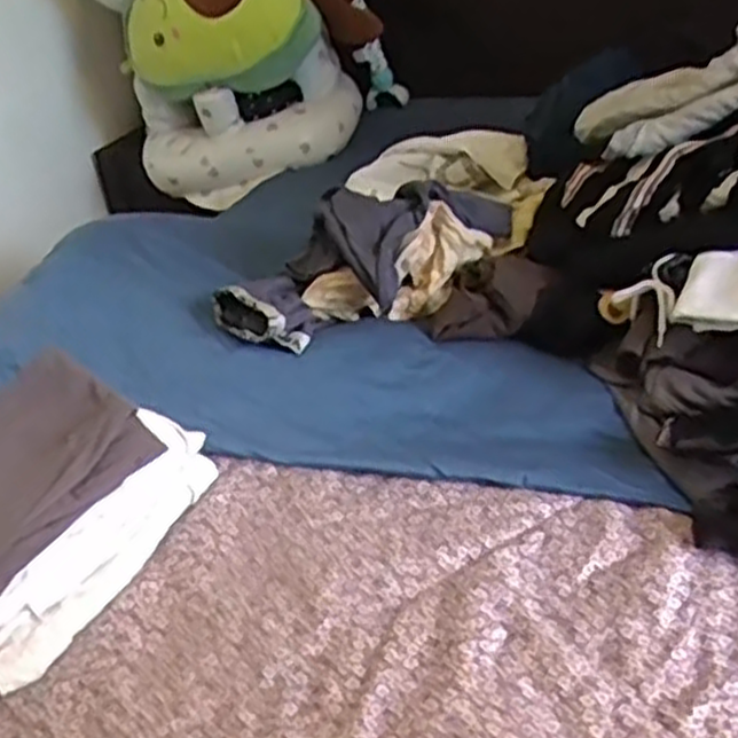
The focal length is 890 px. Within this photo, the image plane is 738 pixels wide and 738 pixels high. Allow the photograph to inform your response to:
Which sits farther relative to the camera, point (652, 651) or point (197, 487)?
point (197, 487)

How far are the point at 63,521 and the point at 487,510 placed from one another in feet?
1.202

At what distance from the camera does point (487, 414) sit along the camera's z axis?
36.19 inches

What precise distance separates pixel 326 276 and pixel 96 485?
0.415 metres

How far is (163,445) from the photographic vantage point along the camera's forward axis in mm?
797

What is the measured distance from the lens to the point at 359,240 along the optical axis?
1.026 meters

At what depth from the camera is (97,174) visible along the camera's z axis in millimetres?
1919

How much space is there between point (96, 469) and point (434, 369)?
0.377 m

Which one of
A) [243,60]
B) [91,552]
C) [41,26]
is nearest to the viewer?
[91,552]

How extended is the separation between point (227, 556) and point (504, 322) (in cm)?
40.3

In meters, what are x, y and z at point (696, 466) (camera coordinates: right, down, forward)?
(0.296, 0.089, 0.797)

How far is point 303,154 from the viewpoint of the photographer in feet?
5.402

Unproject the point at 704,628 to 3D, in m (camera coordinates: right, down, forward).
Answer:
(0.258, 0.199, 0.680)

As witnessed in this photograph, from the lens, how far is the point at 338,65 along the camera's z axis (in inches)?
67.30

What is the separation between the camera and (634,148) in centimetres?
95.9

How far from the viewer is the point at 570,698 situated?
2.135ft

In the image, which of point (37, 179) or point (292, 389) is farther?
point (37, 179)

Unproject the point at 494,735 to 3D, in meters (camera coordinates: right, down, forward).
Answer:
(0.088, 0.256, 0.627)

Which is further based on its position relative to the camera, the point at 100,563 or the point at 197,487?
the point at 197,487

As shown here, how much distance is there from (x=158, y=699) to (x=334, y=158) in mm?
1214

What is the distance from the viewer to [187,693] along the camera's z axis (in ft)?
2.271

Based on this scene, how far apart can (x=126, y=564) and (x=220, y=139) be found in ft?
3.448

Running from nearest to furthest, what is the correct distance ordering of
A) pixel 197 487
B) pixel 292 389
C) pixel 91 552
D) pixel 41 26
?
pixel 91 552 < pixel 197 487 < pixel 292 389 < pixel 41 26
